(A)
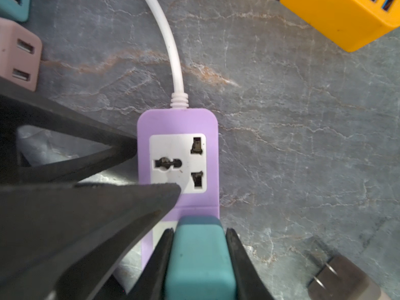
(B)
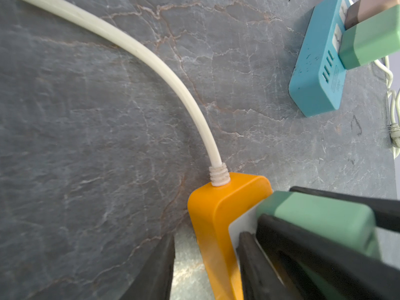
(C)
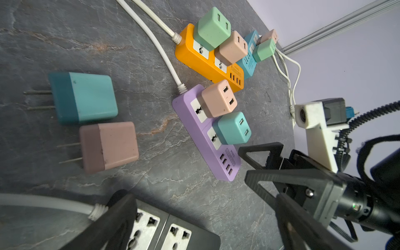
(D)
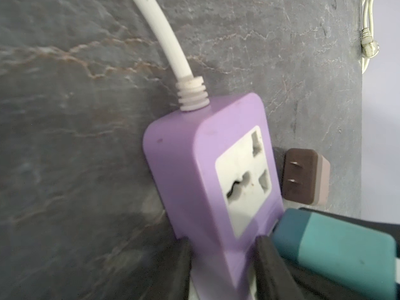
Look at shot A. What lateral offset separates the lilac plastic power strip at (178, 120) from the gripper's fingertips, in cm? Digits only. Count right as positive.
-1.0
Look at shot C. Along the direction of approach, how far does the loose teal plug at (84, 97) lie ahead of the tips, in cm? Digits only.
6.3
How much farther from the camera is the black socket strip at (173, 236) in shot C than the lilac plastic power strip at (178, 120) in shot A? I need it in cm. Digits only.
5.7
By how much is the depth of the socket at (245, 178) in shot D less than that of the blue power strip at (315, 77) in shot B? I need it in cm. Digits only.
7.1
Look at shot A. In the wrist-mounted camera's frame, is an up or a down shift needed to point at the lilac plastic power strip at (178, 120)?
up
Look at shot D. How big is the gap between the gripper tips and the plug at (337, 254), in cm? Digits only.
4.9
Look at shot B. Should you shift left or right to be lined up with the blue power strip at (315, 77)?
right
